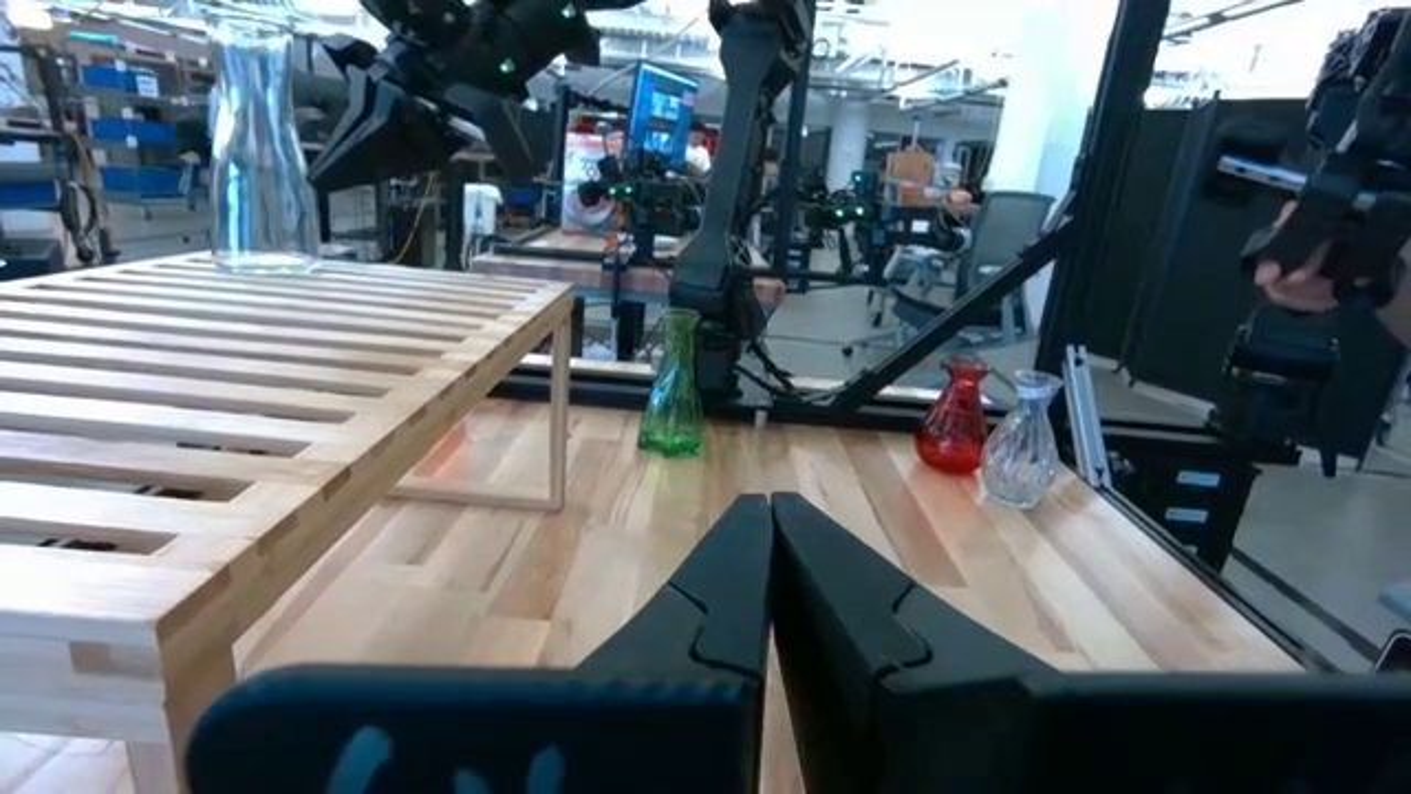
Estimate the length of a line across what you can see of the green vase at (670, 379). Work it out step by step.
True size ~ 14.0 cm
Edge pixels: (670, 309), (670, 455)
Size in the image = 455 - 309 = 146 px
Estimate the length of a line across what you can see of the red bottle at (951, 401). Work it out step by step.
True size ~ 10.7 cm
Edge pixels: (951, 360), (951, 473)
Size in the image = 473 - 360 = 113 px
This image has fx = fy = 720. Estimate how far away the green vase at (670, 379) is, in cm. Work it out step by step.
Distance from the camera = focal length * true size / size in the image = 720 * 14.0 / 146 = 69.0 cm
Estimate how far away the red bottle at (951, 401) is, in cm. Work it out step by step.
Distance from the camera = focal length * true size / size in the image = 720 * 10.7 / 113 = 68.2 cm
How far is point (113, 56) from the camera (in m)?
3.93
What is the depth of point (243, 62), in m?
0.41
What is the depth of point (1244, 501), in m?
0.78
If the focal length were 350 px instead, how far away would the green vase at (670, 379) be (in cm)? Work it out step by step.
Distance from the camera = focal length * true size / size in the image = 350 * 14.0 / 146 = 33.6 cm
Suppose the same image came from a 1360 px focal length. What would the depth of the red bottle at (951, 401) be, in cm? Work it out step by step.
Distance from the camera = focal length * true size / size in the image = 1360 * 10.7 / 113 = 128.8 cm
